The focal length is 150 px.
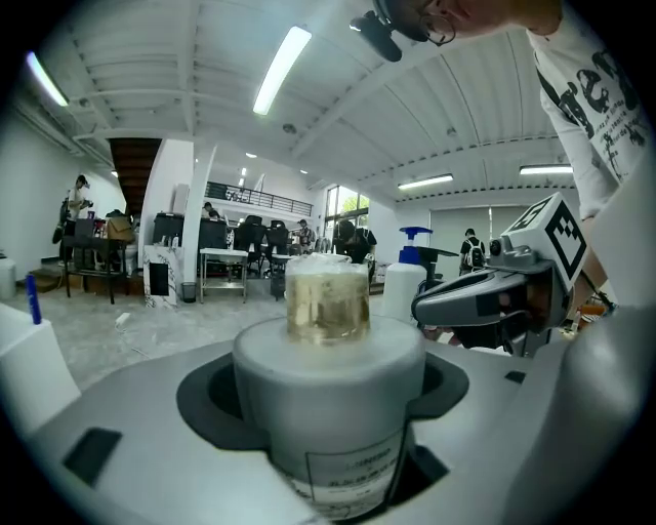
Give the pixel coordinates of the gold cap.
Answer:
(328, 298)

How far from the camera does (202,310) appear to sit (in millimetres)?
1957

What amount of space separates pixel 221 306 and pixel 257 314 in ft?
2.242

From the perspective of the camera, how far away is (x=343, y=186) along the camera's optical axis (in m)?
4.096

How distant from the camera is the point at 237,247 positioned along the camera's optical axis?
2874 millimetres

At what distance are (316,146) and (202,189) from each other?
236.6 cm

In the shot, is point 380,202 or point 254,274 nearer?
point 254,274

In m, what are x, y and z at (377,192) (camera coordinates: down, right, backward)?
(-2.208, 1.584, -4.622)

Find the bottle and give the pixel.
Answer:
(328, 380)

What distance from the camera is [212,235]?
2570 millimetres

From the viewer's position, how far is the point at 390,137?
2.253 metres

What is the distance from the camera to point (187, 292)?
2.038m

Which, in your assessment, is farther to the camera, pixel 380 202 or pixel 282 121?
pixel 380 202

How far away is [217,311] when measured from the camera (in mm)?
2052

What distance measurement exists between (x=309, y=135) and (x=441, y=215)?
4.352 m

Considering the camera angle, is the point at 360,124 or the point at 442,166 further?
the point at 442,166

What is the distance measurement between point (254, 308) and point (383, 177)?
409.9cm

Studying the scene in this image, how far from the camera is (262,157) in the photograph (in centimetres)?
272.4

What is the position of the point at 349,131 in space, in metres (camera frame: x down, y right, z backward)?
(-2.301, 0.367, -2.280)
